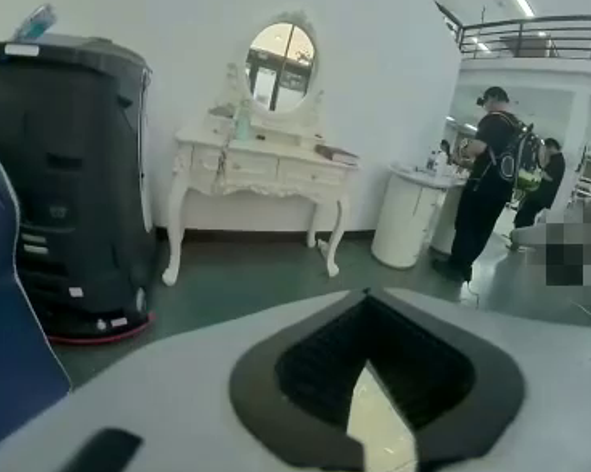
What's the depth to the white dressing table (centimeters)? 115
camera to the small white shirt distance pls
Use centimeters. no small white shirt in this image
